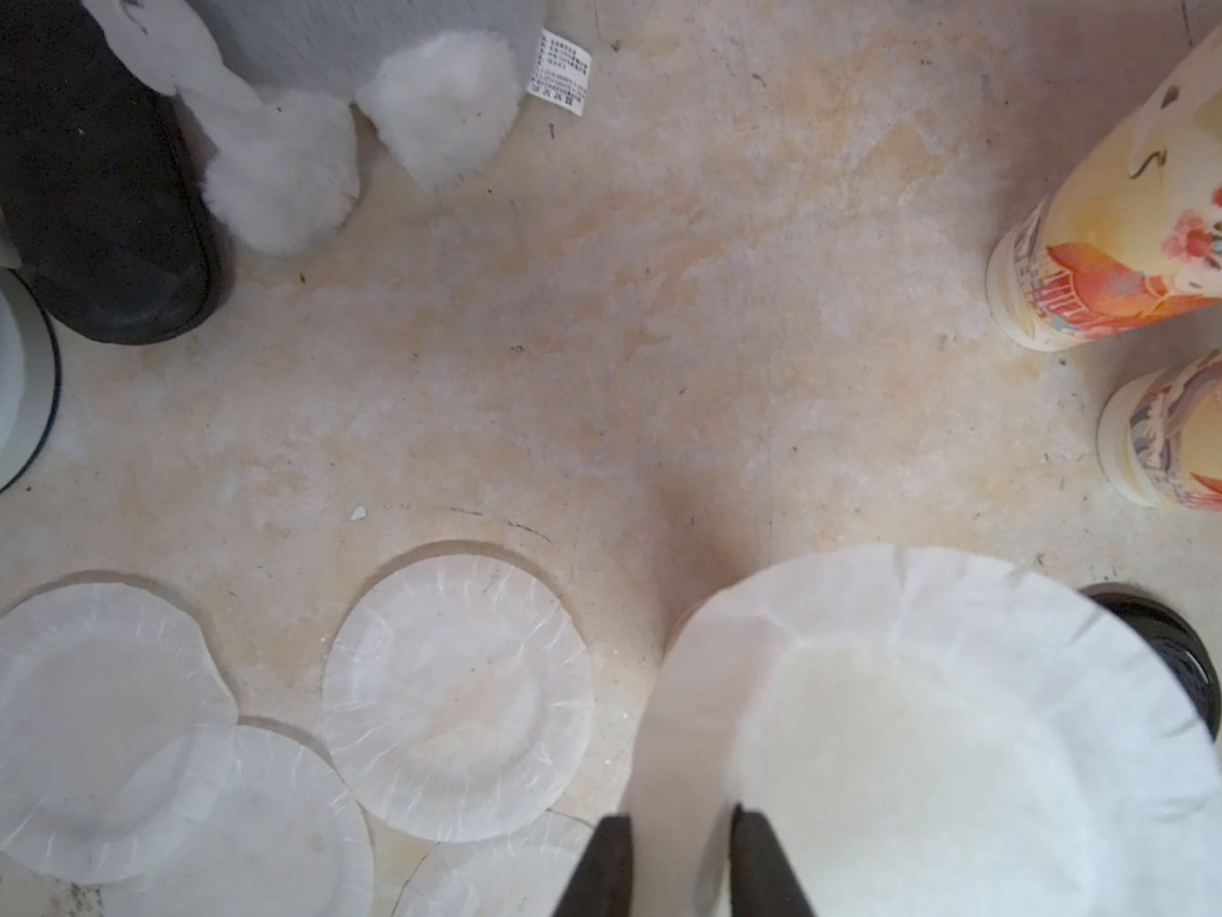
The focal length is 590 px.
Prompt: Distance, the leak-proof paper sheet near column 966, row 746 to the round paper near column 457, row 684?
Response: Roughly 22.4 cm in a straight line.

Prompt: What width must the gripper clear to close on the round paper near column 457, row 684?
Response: That'd be about 12.0 cm.

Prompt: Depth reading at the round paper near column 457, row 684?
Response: Looks like 26.5 cm.

